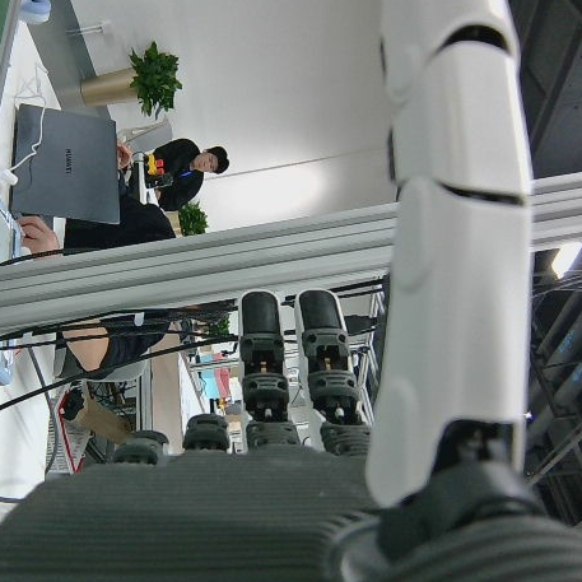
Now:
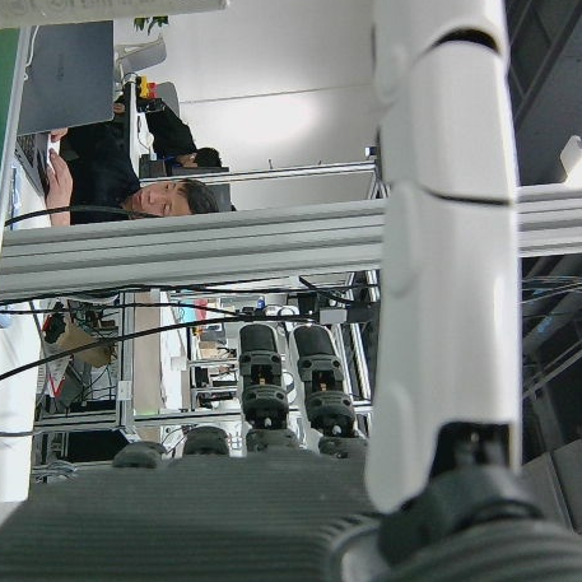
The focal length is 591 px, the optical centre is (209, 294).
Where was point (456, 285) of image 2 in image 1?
moved
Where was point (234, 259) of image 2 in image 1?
[221, 276]
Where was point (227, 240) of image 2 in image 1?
[212, 258]
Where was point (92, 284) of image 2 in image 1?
[79, 313]
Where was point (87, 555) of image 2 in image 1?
on the gripper
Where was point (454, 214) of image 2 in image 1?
moved
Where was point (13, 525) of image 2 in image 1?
on the gripper
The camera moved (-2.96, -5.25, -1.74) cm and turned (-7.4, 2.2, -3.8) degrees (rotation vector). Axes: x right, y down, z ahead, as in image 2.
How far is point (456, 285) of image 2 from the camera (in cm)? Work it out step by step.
In image 1: it moved, so can't triangulate
Depth by eye ~ 7.5 cm
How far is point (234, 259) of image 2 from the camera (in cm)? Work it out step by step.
In image 1: (221, 276)
Lens distortion: small
With the camera's turn undone = (221, 276) rotated by (7.4, -2.2, 3.8) degrees = (202, 199)
Shift in y = 199 - 259 = -60 px
Pixels from centre = 199 - 294 = -95 px
Depth = (focal length * move down - pixels from centre * move ahead) / shift = (591 * (-5.25) - (-95) * (-1.74)) / (-60) = (-3102.75 - 165.3) / (-60) = -3268.05 / (-60) = 54.5 cm
